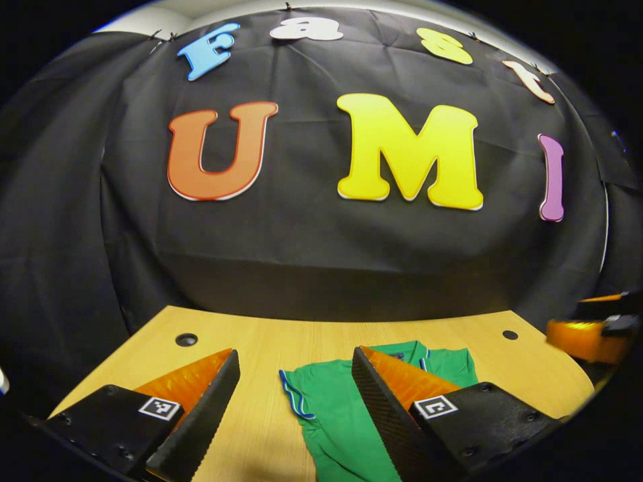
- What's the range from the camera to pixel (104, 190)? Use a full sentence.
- Pixel (104, 190) is at a depth of 13.4 inches.
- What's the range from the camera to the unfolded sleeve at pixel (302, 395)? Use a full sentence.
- The unfolded sleeve at pixel (302, 395) is at a depth of 10.4 inches.
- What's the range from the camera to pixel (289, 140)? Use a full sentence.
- Pixel (289, 140) is at a depth of 15.1 inches.
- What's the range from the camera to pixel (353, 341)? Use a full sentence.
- Pixel (353, 341) is at a depth of 16.9 inches.
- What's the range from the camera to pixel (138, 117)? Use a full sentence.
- Pixel (138, 117) is at a depth of 12.3 inches.
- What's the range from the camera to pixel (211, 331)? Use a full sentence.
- Pixel (211, 331) is at a depth of 15.8 inches.
